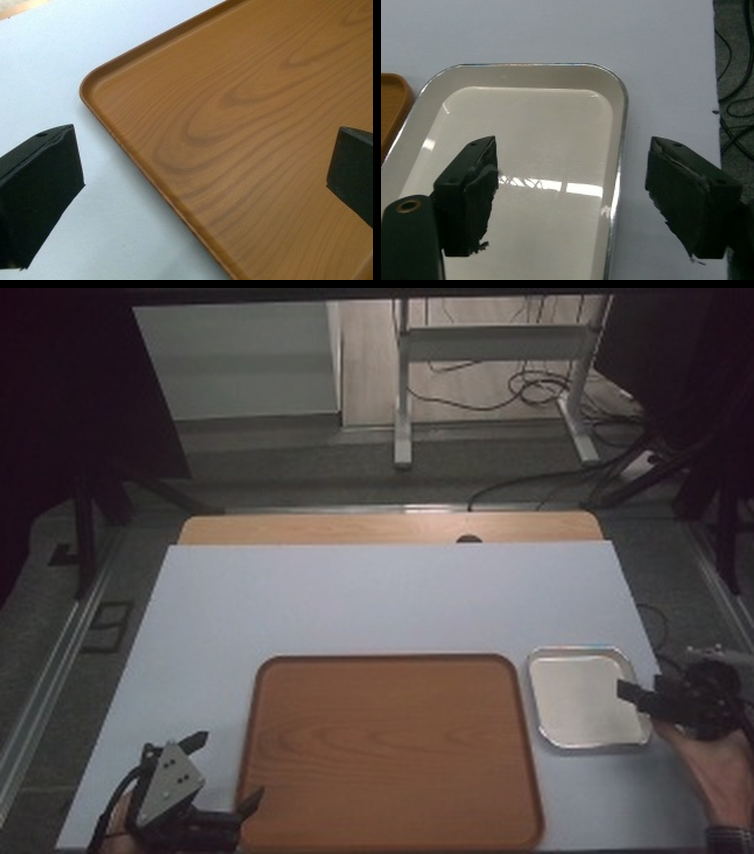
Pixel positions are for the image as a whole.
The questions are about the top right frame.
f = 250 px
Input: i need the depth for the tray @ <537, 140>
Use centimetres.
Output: 17 centimetres
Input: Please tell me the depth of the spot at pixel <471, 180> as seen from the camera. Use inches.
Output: 3 inches
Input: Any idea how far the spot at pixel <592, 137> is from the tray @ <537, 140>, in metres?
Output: 0.04 metres
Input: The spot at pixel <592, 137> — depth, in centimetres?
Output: 16 centimetres
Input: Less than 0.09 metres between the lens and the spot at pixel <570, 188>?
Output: No
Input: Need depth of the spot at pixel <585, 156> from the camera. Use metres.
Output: 0.16 metres
